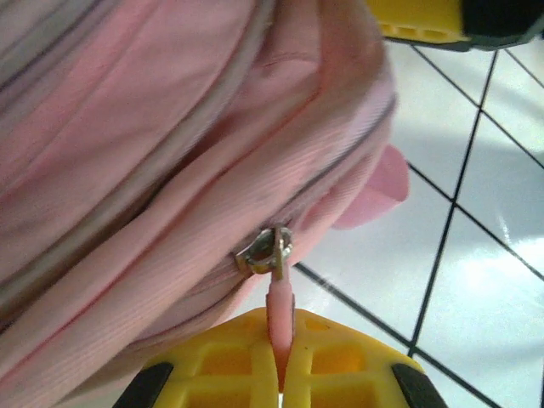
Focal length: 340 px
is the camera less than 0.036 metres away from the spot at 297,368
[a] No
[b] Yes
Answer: [a] No
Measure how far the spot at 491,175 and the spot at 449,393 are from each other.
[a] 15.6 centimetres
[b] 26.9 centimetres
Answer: [a] 15.6 centimetres
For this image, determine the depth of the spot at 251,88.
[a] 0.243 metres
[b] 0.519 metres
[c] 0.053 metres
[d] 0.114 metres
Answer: [d] 0.114 metres
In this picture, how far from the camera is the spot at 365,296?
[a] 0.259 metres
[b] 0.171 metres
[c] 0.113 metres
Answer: [b] 0.171 metres
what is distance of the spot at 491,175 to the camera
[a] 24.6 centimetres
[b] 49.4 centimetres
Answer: [a] 24.6 centimetres
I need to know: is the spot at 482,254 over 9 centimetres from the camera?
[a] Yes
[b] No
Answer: [a] Yes
